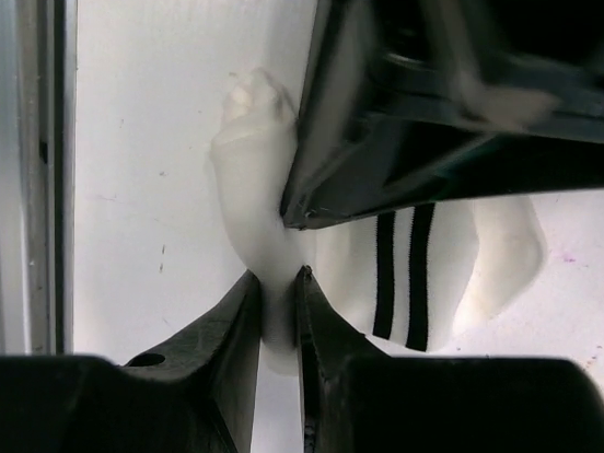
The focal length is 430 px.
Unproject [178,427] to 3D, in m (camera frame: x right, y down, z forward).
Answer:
(-0.016, 0.025, 0.054)

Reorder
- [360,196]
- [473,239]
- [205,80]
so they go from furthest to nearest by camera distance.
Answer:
[473,239]
[205,80]
[360,196]

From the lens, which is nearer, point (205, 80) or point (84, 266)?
point (205, 80)

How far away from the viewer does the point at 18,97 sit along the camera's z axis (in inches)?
5.38

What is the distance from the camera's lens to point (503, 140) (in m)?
0.097

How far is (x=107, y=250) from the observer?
0.521 ft

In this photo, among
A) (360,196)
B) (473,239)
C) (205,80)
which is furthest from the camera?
(473,239)

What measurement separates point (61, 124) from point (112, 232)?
0.134ft

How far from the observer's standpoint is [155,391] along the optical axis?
4.4 centimetres

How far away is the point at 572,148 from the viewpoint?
0.096 m

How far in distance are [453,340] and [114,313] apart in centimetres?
13.8

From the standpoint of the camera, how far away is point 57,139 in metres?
0.144

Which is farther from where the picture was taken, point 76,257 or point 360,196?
point 76,257

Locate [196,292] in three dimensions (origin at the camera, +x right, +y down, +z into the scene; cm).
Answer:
(-4.1, 2.6, 16.7)

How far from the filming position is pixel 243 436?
101mm

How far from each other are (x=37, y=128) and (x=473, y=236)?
15.7 cm

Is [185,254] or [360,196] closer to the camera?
[360,196]

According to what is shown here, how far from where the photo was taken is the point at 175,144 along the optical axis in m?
0.144

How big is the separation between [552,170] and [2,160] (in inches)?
6.55

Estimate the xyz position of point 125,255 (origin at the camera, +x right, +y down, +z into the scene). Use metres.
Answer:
(-0.066, 0.011, 0.160)

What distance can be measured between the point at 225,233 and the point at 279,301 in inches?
1.34

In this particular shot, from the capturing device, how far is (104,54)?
0.133 metres

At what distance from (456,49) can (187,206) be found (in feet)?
0.392
